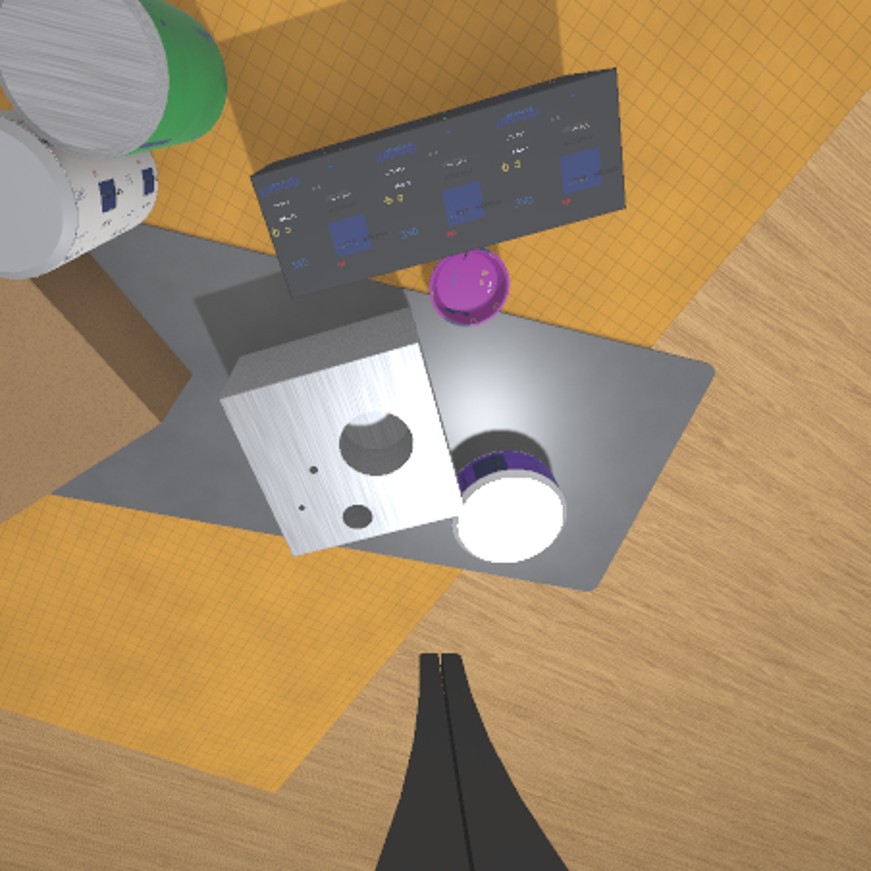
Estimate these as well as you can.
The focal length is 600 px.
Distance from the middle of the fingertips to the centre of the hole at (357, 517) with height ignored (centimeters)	13.1
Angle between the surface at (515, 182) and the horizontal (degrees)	0
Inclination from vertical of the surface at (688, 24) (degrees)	90
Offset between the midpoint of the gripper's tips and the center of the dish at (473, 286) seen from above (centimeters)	5.0
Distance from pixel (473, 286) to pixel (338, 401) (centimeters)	11.9
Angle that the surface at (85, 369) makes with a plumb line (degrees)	90
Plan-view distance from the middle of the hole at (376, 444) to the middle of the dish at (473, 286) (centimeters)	10.1
